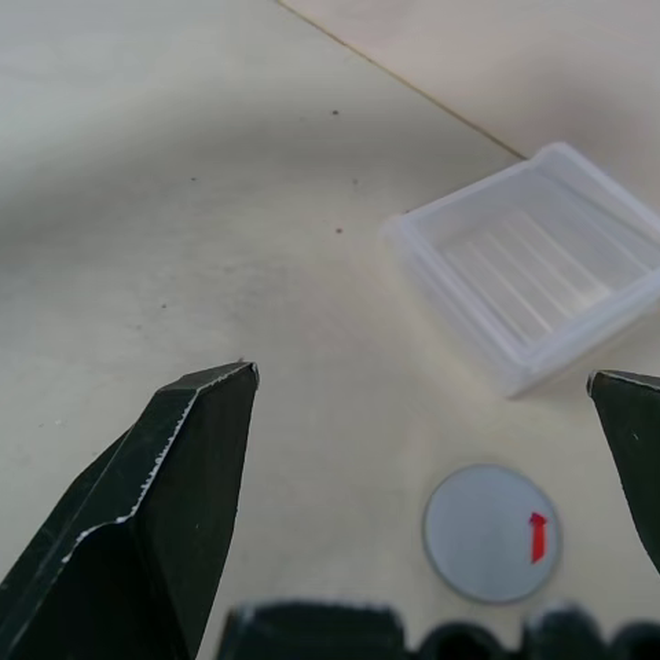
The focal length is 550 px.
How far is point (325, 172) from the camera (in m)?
0.290
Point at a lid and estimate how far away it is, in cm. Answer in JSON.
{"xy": [494, 532], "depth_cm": 18.2}
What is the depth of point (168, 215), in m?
0.266
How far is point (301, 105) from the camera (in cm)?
32.2
